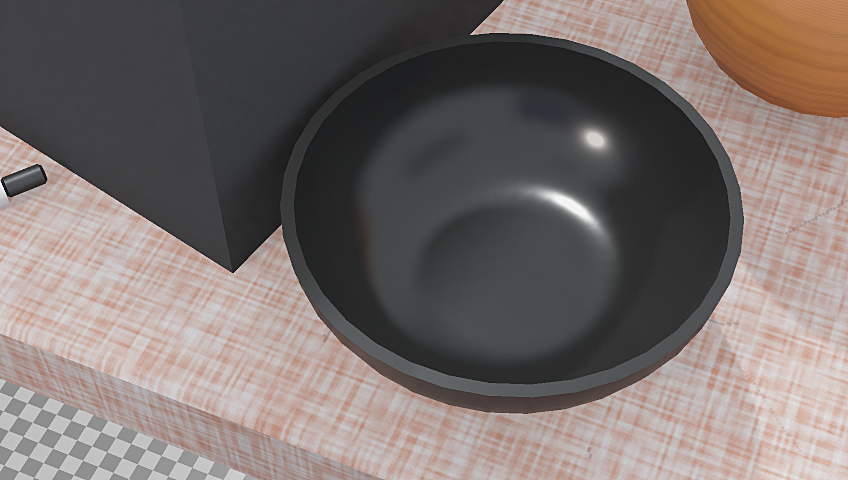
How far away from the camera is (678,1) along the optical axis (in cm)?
39.3

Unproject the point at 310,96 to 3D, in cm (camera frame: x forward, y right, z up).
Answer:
(32.5, -2.7, 3.4)

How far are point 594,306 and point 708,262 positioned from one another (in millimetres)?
31

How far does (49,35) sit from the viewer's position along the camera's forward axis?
0.309m

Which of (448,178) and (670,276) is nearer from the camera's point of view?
(670,276)

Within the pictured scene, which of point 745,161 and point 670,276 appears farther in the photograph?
point 745,161

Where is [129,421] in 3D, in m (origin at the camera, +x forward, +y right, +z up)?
(0.338, -0.073, -0.045)

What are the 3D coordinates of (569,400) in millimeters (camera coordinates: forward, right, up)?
(281, 30, -33)

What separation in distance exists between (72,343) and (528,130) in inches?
4.87

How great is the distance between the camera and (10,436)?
1.332 meters

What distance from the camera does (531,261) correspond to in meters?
0.333

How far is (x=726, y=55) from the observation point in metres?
0.343

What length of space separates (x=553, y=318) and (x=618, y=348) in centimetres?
1.8

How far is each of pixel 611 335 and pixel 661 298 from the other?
0.047 ft

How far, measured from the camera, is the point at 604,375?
10.98 inches

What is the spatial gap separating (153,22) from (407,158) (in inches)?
3.44

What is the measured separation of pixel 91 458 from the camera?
1.318 metres

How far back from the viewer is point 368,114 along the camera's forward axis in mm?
334

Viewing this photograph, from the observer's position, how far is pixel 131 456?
1.319m

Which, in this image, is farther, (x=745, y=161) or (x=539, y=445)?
(x=745, y=161)

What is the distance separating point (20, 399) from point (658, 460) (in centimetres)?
115.0
